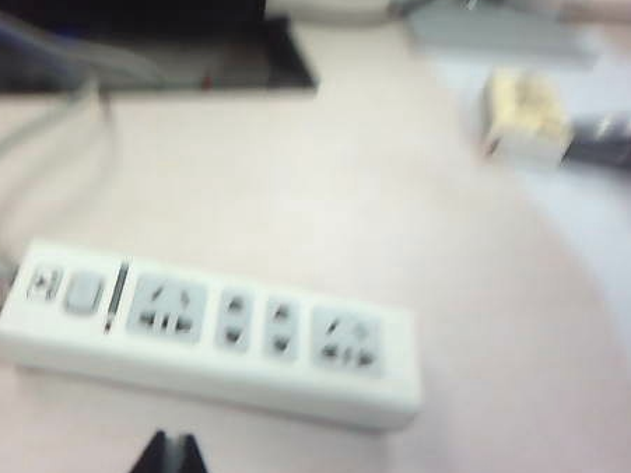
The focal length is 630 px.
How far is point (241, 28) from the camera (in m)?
0.55
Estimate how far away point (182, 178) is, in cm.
41.0
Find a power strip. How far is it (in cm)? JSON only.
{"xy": [144, 322], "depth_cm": 29.3}
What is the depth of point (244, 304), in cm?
30.9
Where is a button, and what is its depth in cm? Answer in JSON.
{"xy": [81, 300], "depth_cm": 29.5}
